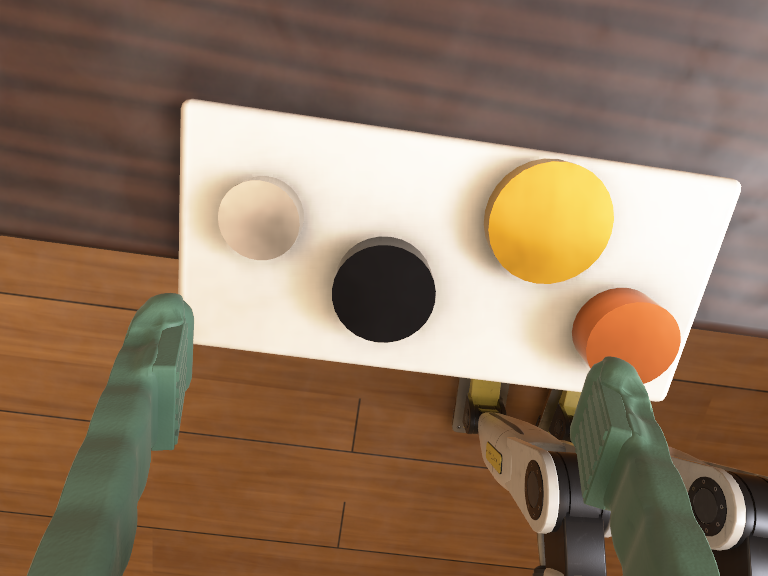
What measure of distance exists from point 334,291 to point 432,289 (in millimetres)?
45

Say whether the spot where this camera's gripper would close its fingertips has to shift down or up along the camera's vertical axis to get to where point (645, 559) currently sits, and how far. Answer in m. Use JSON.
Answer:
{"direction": "down", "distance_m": 0.027}

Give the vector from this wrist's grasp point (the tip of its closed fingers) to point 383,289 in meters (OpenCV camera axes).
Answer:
(-0.002, -0.026, 0.070)

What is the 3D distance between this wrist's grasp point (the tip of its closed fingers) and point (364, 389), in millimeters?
990

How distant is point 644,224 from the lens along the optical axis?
0.251m

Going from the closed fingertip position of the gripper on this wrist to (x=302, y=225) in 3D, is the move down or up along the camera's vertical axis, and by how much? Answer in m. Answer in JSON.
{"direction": "up", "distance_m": 0.056}

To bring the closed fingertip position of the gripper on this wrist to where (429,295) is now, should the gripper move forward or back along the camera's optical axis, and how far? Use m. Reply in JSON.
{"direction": "forward", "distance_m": 0.071}

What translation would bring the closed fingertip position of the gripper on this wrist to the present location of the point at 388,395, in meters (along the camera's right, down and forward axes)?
(0.008, 0.206, 0.975)

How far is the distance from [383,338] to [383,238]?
0.155 ft

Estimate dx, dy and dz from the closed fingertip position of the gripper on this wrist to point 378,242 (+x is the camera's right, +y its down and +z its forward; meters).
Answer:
(-0.004, -0.047, 0.067)

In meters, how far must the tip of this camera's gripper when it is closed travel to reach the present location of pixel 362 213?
0.097

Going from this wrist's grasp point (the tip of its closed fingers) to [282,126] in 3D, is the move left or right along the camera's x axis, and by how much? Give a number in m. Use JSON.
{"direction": "left", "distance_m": 0.047}

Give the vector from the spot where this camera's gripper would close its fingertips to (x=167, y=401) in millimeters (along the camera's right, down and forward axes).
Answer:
(-56, 2, -41)

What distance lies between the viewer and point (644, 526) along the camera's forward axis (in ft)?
0.364

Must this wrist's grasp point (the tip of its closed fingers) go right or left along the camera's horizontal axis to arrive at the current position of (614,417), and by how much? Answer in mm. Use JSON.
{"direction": "right", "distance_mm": 60}

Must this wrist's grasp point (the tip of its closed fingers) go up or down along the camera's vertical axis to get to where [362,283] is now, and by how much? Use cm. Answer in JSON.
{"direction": "up", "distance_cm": 2.9}

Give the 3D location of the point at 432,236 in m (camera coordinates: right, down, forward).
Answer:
(0.023, -0.024, 0.252)

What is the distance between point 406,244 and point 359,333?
4.7 centimetres

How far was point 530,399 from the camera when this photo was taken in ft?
3.789

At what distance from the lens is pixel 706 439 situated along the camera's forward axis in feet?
3.907
